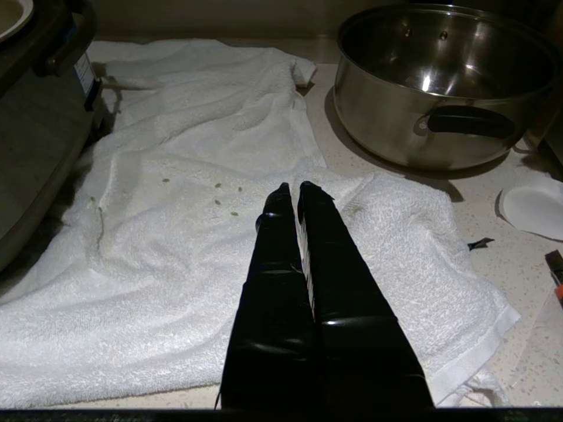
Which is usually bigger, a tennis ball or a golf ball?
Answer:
A tennis ball is bigger than a golf ball.
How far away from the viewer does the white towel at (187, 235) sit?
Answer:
Around 37.6 cm.
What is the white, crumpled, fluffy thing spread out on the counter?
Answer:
It is a towel.
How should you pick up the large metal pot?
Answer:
Grip it firmly by its dark side handle and keep it level as you lift.
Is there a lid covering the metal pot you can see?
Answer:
No, the pot is open at the top.
